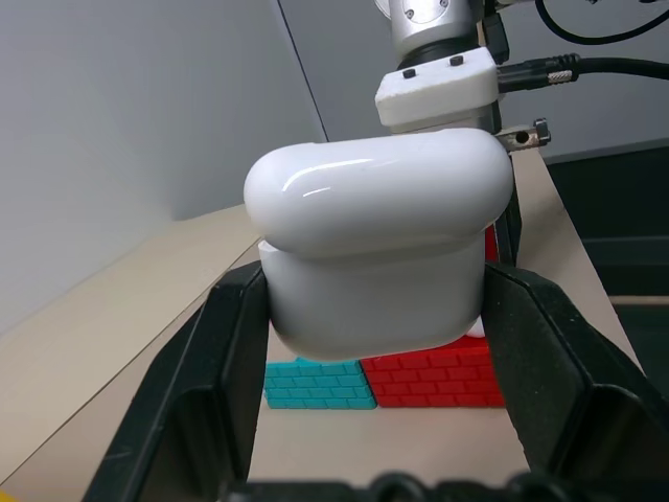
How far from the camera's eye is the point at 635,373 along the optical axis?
0.06 meters

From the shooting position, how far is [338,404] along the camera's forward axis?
0.22 meters

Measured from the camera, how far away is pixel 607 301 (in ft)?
0.75

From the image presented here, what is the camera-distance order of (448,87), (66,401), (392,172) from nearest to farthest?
(392,172) < (448,87) < (66,401)

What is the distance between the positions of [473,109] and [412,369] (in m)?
0.12

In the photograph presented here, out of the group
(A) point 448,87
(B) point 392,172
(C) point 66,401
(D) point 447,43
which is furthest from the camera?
(C) point 66,401

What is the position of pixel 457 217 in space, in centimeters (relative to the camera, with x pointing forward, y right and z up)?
(7.2, 2.1, 0.6)

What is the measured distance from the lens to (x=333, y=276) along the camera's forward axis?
0.09m

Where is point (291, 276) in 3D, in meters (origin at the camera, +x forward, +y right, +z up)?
(0.085, -0.009, -0.005)

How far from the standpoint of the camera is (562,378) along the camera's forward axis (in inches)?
2.48

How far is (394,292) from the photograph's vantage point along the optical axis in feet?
0.28

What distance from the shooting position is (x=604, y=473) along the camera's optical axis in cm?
6.2

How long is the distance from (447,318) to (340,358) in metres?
0.03

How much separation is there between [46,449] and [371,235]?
1.083 ft

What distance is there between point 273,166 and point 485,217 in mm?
39

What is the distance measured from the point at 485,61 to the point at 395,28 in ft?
0.29

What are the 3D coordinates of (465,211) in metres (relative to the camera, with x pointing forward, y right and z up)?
(0.071, 0.023, 0.007)

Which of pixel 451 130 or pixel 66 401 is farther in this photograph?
pixel 66 401

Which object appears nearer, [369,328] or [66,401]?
[369,328]

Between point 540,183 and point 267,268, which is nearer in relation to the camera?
point 267,268

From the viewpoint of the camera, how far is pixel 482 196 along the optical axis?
0.233 ft

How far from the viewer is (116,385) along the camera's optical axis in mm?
334

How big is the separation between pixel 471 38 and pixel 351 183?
0.19 metres
